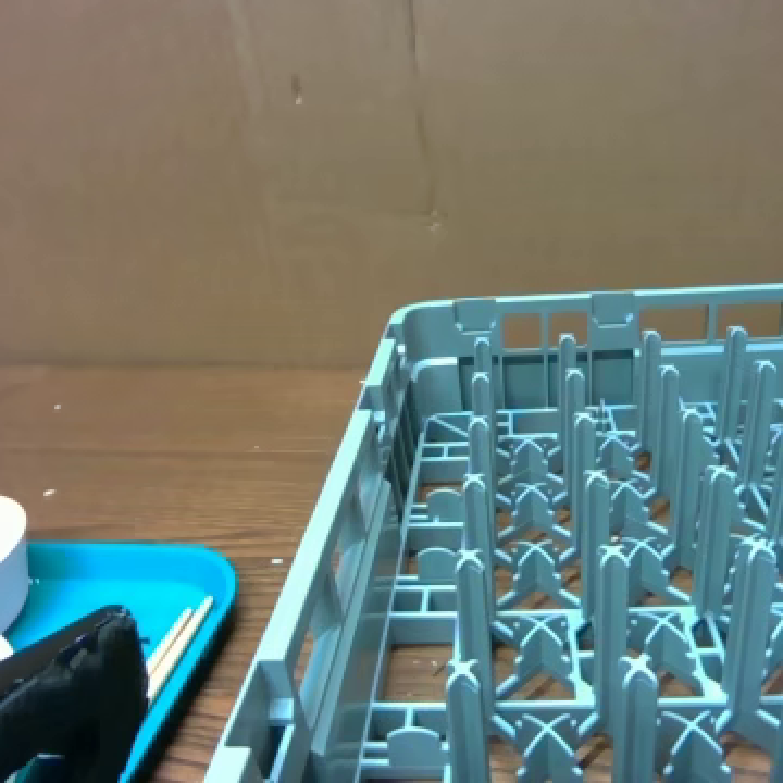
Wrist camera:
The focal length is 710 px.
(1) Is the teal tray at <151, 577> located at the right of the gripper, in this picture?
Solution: No
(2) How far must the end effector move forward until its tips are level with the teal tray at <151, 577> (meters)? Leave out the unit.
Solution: 0.243
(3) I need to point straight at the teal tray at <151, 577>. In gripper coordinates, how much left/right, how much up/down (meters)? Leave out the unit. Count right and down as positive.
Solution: -0.185, 0.190
